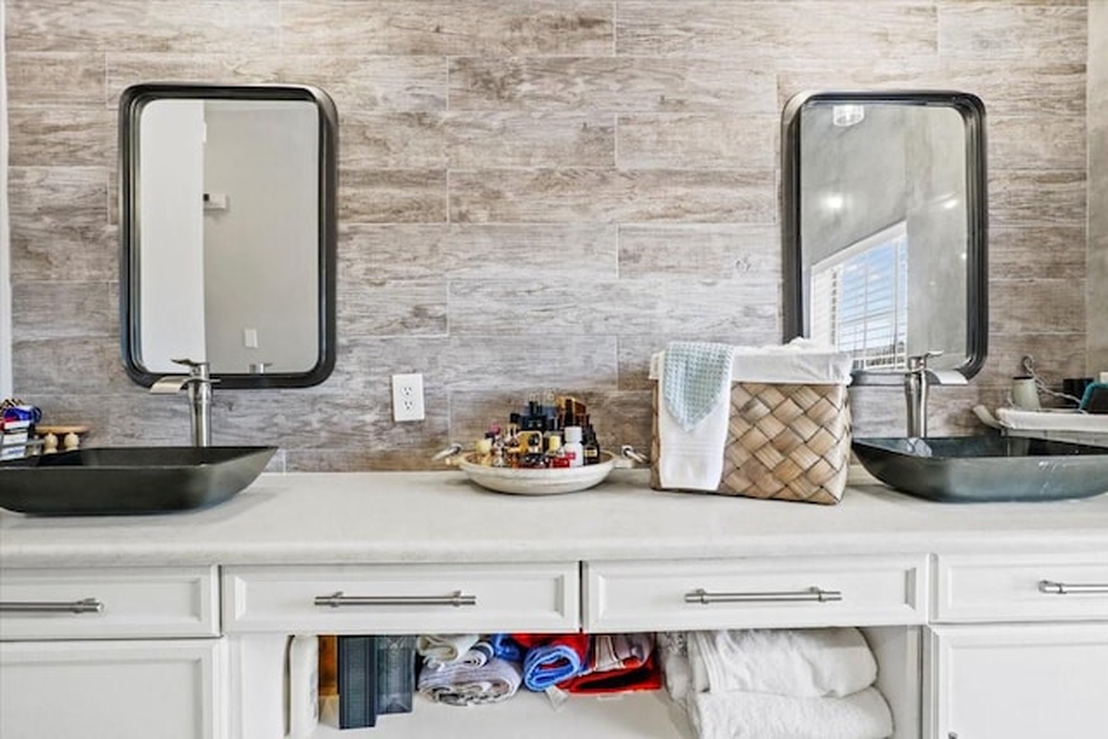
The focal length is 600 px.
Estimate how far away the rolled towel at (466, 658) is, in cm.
125.9
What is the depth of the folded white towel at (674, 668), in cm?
122.0
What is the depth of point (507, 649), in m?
1.292
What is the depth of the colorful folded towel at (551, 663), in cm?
125.0
